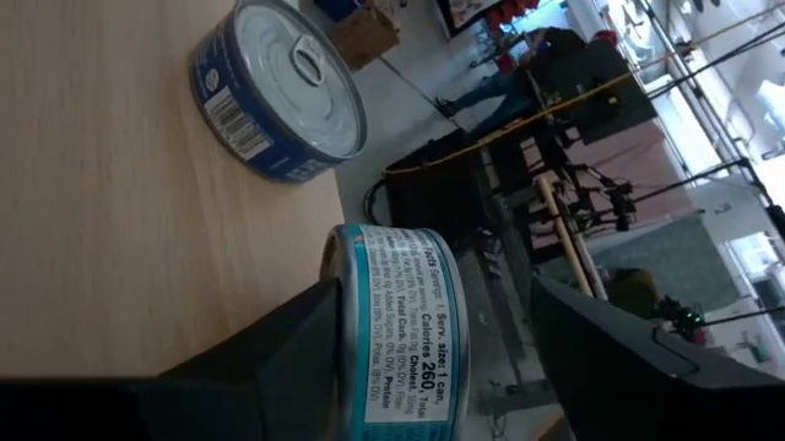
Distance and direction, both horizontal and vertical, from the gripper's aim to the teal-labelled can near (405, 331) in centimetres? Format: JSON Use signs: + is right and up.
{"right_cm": -0.8, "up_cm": -0.1}
